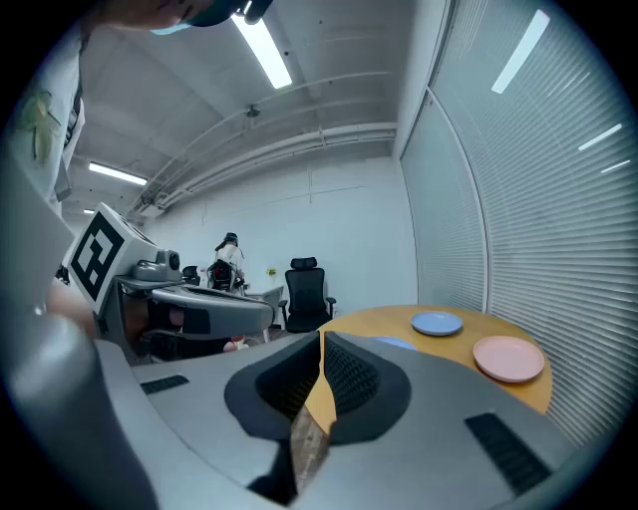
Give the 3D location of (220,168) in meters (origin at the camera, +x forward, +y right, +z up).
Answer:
(2.229, -1.812, 1.591)

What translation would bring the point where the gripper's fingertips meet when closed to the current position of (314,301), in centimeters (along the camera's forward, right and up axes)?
(199.5, -7.6, -59.7)

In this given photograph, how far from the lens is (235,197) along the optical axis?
2.876 m

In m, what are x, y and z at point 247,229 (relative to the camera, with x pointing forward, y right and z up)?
(2.731, -1.405, 0.512)

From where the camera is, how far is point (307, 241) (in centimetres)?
246.2

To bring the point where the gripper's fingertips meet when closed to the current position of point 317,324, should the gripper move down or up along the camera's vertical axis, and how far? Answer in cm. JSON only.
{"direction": "down", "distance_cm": 75.5}

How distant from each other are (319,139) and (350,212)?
4.117 ft

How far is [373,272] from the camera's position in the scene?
85.92 inches

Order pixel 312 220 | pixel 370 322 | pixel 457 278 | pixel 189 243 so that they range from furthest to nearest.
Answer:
pixel 189 243 → pixel 312 220 → pixel 457 278 → pixel 370 322

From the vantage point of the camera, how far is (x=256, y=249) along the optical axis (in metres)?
2.648

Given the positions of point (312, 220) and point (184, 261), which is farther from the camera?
point (184, 261)

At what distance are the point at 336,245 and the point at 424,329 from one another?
1.838m

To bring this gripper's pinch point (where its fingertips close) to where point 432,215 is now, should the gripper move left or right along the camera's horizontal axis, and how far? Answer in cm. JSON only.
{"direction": "right", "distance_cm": 118.4}

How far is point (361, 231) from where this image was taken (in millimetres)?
2273

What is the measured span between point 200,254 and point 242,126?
2865mm

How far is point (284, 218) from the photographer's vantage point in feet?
8.480

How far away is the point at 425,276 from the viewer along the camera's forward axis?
1630mm

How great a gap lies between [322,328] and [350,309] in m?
1.538

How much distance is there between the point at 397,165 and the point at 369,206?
0.834 m

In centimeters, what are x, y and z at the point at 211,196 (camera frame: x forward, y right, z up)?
(305.2, -262.4, 143.7)

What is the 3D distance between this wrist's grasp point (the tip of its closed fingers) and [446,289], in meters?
1.633

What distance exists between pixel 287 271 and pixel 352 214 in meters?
1.342

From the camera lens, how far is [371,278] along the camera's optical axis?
2.184 m

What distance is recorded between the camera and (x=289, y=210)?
2.577 m

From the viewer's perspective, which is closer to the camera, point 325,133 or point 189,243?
point 325,133

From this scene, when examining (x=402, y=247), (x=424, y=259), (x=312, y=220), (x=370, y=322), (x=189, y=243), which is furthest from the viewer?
(x=189, y=243)

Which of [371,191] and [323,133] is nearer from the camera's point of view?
[323,133]
